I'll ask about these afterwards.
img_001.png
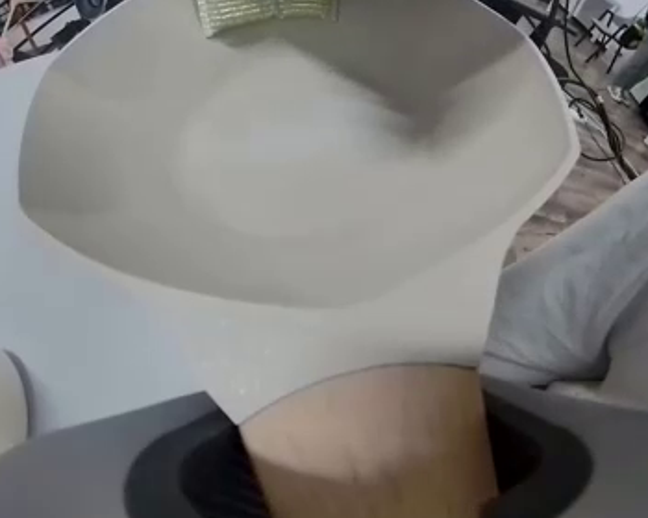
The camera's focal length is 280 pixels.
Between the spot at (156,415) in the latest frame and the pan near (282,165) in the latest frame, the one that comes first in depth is the spot at (156,415) in the latest frame.
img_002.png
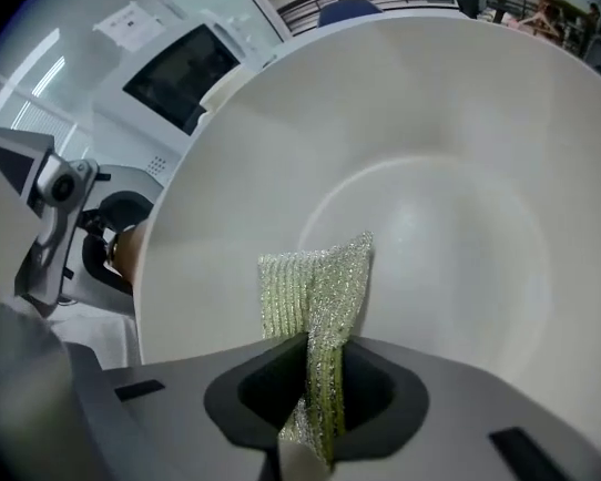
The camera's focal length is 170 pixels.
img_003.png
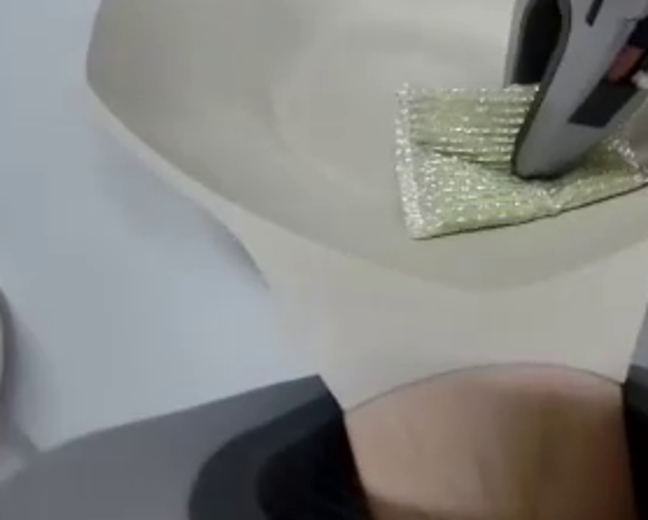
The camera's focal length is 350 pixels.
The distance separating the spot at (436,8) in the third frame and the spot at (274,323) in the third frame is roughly 24.2 centimetres.
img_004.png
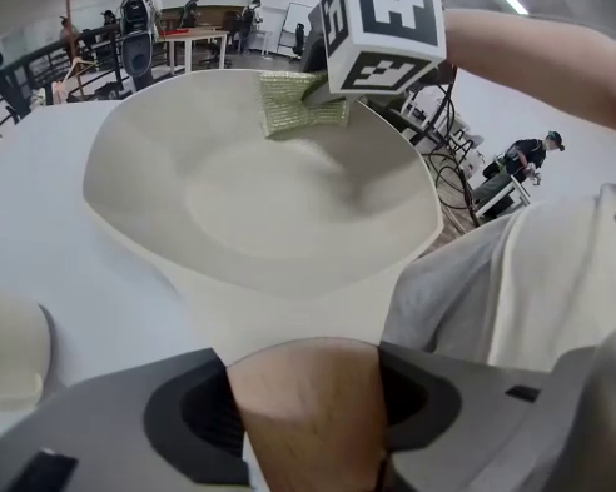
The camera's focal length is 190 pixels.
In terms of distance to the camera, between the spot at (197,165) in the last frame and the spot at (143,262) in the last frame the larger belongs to the spot at (197,165) in the last frame.
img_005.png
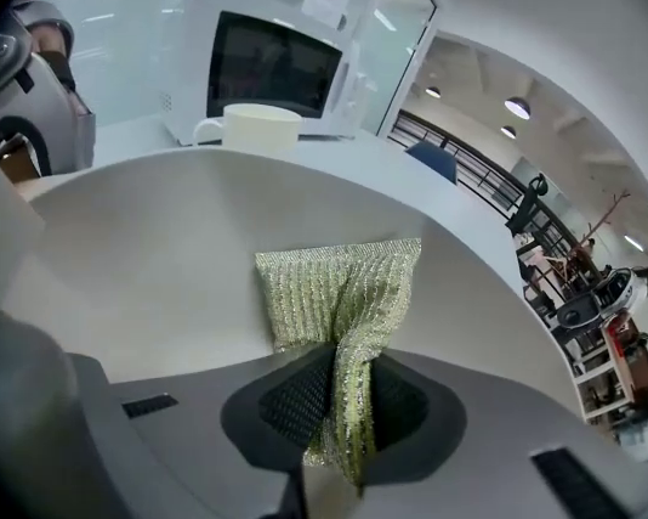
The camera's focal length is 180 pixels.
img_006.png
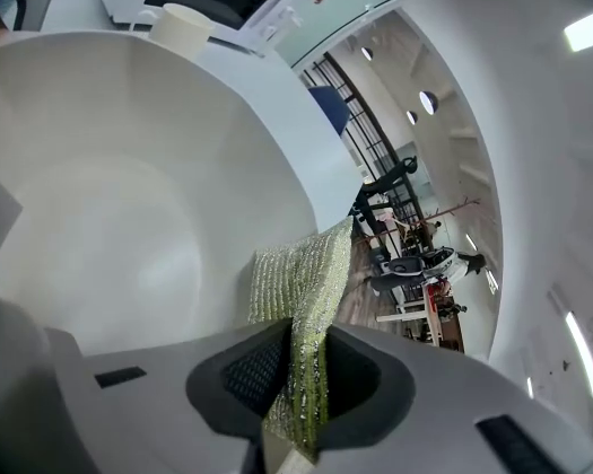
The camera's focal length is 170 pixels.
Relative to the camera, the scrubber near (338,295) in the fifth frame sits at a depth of 11.3 centimetres.
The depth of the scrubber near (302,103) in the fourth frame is 22.3 centimetres.
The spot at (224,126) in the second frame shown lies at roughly 10.7 centimetres from the camera.
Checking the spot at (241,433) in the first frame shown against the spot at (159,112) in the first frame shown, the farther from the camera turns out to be the spot at (159,112) in the first frame shown.
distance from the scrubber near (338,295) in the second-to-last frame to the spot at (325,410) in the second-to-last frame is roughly 6.7 centimetres
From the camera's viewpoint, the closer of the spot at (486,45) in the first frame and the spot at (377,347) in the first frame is the spot at (377,347) in the first frame.
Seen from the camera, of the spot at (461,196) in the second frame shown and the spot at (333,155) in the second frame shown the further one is the spot at (333,155) in the second frame shown.
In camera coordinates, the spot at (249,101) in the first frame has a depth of 21.4 centimetres.
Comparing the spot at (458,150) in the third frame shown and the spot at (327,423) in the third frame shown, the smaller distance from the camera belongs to the spot at (327,423) in the third frame shown.
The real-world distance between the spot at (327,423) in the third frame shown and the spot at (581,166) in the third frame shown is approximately 14.8 centimetres.
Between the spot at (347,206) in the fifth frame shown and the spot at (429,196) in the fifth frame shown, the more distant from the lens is the spot at (429,196) in the fifth frame shown.
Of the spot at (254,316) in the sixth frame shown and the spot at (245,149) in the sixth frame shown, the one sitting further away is the spot at (245,149) in the sixth frame shown.
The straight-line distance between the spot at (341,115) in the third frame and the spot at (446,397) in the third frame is 16.7 centimetres.
